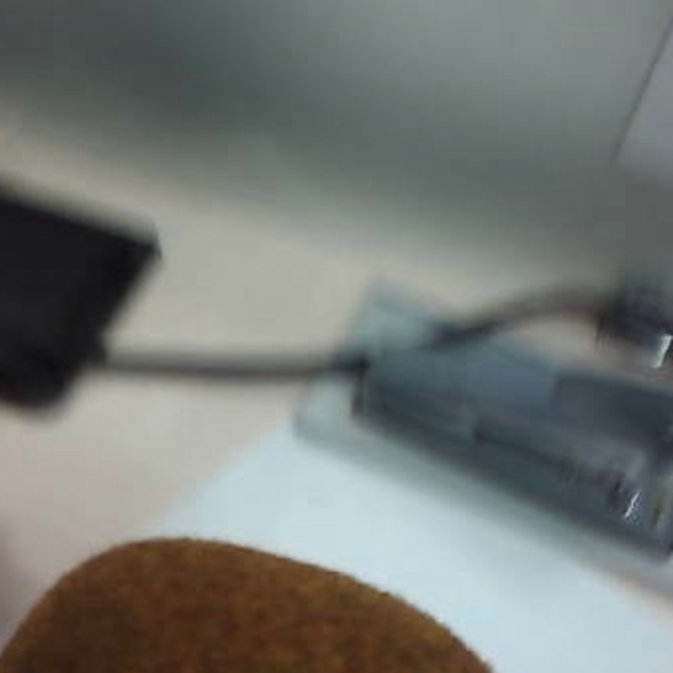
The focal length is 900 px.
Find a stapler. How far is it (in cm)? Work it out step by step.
Position in the image: (588, 441)
Endpoints: (400, 349), (672, 476)
Size in the image = sqrt((672 - 400)**2 + (476 - 349)**2) = 300 px
Real size ~ 12.0 cm
Depth = focal length * real size / size in the image = 900 * 12.0 / 300 = 36.0 cm
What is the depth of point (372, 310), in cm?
41.5
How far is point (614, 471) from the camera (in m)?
0.354
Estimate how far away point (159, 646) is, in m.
0.096
